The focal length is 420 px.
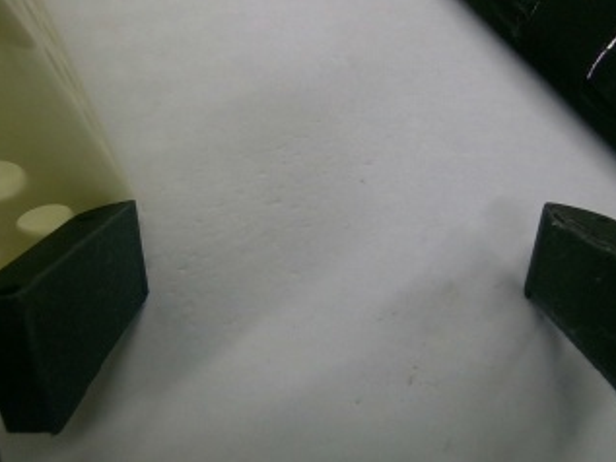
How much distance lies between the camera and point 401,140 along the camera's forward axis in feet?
0.382

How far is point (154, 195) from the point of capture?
0.354 ft

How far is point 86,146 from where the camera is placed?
74 mm

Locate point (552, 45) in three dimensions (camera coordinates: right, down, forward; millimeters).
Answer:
(75, -57, 128)

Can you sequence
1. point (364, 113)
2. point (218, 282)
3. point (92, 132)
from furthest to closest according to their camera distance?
point (364, 113) → point (218, 282) → point (92, 132)

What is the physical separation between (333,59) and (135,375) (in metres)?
0.102

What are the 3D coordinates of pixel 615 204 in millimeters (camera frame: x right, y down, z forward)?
(81, -7, 110)

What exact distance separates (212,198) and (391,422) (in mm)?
66

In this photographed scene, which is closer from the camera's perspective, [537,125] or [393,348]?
[393,348]

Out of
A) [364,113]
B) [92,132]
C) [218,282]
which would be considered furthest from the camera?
[364,113]

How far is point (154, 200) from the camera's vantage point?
107 millimetres

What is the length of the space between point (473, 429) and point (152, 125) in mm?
109

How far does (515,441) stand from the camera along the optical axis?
0.279ft

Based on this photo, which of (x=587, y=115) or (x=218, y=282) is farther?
(x=587, y=115)

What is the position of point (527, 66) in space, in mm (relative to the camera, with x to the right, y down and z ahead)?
(68, -51, 130)

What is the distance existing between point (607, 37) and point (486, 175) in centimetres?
5.8

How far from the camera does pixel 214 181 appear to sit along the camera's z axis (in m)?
0.110

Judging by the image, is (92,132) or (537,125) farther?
(537,125)

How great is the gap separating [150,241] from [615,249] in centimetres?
9.4

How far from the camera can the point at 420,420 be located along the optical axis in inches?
3.40

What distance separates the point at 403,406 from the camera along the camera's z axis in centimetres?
8.7

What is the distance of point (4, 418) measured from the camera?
6.1 centimetres

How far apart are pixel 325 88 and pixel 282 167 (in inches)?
1.19
